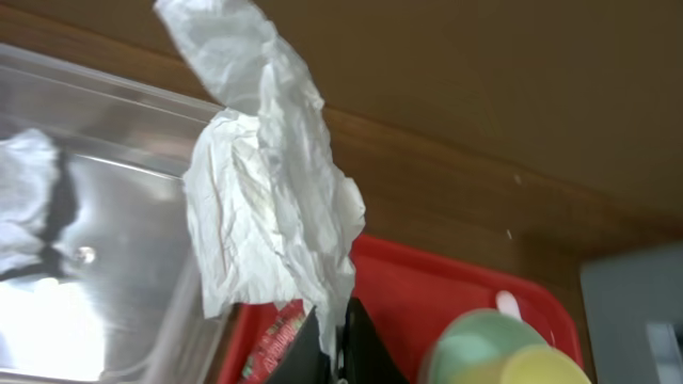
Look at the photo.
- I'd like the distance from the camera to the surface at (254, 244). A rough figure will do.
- About 11 cm
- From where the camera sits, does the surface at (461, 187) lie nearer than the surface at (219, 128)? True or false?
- False
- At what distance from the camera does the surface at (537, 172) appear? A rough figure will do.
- About 43 cm
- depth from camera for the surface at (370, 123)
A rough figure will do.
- About 39 cm
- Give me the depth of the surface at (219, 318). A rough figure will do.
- About 26 cm
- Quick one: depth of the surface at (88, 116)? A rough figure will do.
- About 26 cm
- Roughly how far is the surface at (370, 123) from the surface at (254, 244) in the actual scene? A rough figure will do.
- About 31 cm
